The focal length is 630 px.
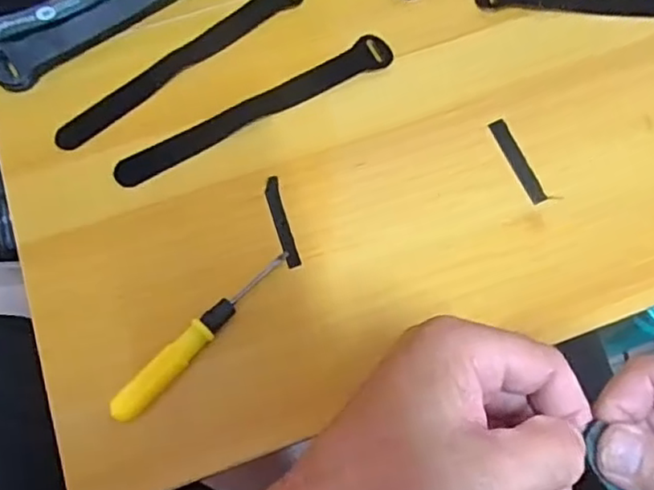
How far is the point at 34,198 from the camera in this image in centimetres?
37.9

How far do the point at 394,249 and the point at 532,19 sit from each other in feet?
0.628

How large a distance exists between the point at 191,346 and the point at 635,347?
69.0 centimetres

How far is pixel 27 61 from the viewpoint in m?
0.410

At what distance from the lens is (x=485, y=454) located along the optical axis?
0.723 ft

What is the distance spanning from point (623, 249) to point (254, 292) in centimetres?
22.5

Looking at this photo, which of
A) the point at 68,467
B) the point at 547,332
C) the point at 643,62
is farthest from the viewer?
the point at 643,62

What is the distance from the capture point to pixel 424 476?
0.220 m

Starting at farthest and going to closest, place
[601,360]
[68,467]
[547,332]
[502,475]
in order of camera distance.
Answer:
[601,360]
[547,332]
[68,467]
[502,475]

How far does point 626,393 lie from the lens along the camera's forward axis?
26.1cm

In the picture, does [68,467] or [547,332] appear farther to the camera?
[547,332]

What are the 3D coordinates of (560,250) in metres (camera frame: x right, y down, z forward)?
(0.142, 0.003, 0.385)

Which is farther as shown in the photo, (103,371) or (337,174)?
(337,174)

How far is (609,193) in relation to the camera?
0.392 metres

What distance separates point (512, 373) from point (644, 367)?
58 millimetres

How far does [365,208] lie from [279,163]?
0.203 feet

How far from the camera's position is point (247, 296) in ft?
1.221

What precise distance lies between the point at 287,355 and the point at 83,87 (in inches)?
8.78

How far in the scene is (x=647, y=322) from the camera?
675 mm

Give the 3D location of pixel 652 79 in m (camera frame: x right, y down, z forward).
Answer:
(0.214, -0.109, 0.415)

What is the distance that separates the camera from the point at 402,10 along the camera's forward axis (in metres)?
0.441

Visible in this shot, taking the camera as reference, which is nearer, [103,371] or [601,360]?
[103,371]

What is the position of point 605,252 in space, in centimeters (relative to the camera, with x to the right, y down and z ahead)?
(17.0, 0.5, 38.5)
